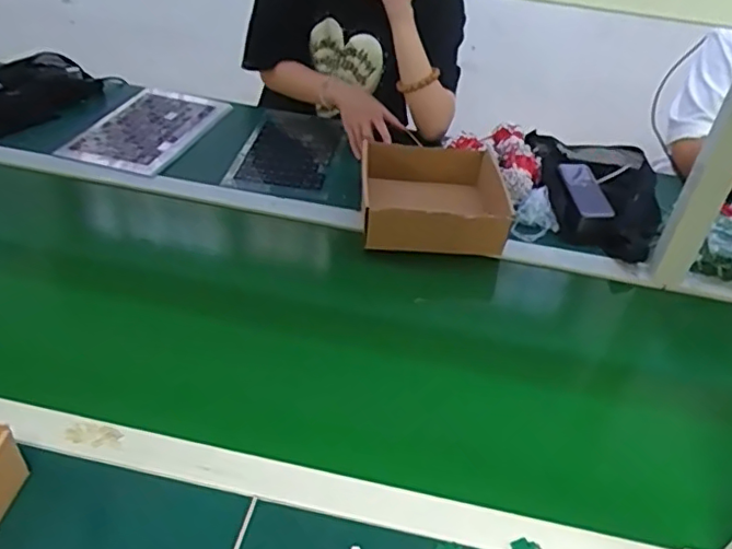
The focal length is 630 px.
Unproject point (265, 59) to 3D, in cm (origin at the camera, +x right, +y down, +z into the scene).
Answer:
(-19.8, -42.5, 124.6)

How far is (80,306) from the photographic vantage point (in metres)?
1.05

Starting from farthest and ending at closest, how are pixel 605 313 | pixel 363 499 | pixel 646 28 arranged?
pixel 646 28
pixel 605 313
pixel 363 499

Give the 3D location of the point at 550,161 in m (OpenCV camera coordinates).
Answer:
(0.296, -0.181, 1.001)

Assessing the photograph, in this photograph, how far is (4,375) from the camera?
1112 millimetres

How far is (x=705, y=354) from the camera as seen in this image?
1.00m

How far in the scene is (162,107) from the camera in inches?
43.68

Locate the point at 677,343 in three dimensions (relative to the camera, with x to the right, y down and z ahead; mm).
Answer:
(501, 112, 1004)

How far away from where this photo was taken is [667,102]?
4.131 ft

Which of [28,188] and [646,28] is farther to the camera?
[646,28]

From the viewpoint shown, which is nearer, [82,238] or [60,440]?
[60,440]

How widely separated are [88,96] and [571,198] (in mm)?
873

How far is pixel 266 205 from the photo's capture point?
38.39 inches

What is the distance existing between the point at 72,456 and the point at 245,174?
0.56 m

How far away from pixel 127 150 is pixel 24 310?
321mm

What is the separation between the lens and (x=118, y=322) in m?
1.08

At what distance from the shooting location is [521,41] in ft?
5.81

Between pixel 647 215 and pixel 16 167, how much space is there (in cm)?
99.0

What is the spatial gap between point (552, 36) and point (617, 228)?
1035 mm

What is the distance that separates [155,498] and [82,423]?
11.0 centimetres

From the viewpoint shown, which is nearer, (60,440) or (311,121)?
(60,440)

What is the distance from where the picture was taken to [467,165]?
1.02 meters

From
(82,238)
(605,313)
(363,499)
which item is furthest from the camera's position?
(82,238)
